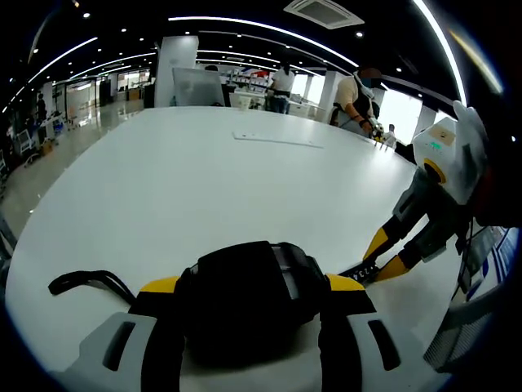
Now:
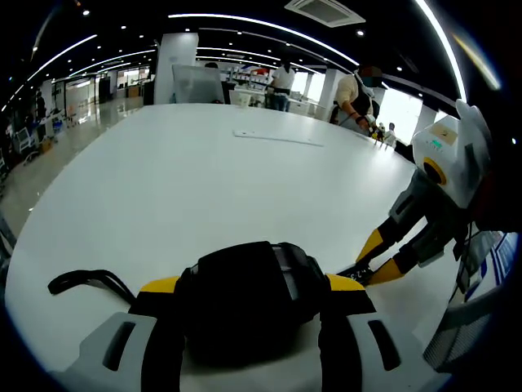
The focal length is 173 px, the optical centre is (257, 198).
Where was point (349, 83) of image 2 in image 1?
[349, 85]
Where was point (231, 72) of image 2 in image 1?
[231, 74]
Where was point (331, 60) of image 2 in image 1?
[331, 62]
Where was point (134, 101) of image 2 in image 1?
[134, 104]
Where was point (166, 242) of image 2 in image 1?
[167, 242]
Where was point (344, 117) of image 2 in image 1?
[346, 119]
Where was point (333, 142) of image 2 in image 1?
[333, 144]
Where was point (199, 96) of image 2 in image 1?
[199, 99]
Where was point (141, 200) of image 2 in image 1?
[142, 201]
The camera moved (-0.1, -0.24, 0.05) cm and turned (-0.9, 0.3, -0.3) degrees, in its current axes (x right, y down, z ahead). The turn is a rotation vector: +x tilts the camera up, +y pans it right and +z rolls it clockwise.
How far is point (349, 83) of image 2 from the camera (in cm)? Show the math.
Match in image 1: (349, 85)
Lens distortion: too large to triangulate
Depth by eye: about 109.1 cm
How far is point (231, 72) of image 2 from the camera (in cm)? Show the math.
Match in image 1: (231, 74)
Lens distortion: too large to triangulate
Depth by eye: about 470.7 cm
